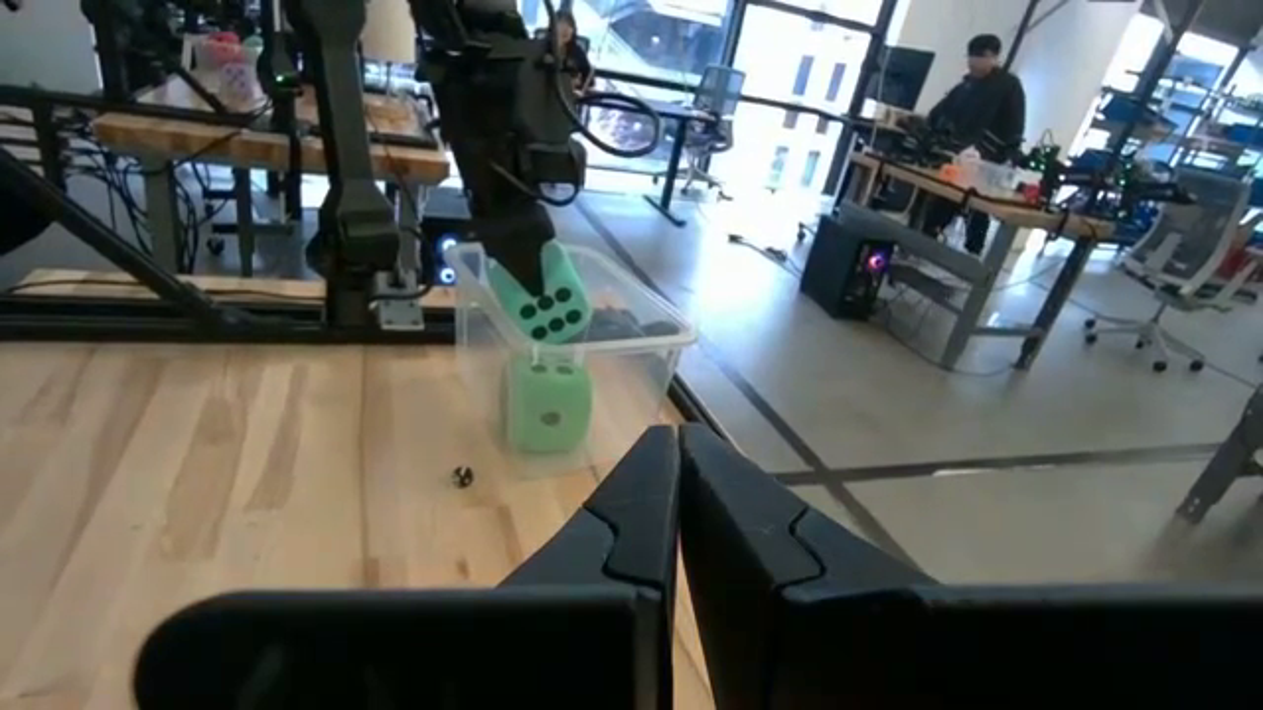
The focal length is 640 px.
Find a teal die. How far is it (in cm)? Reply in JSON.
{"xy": [545, 385], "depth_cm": 55.5}
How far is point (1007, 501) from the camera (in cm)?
227.0
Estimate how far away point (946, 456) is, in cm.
242.5
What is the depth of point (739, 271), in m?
3.960
